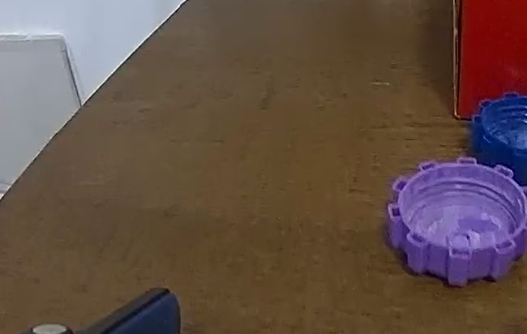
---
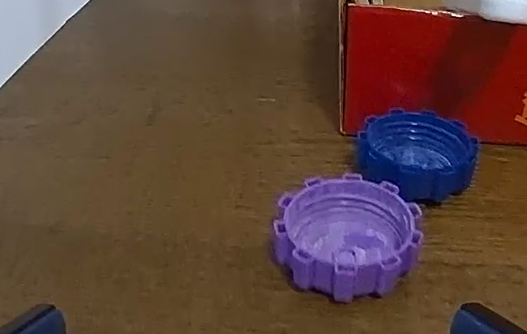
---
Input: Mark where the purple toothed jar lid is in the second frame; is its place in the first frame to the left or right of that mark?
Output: right
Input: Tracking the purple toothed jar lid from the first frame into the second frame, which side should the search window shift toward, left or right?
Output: left
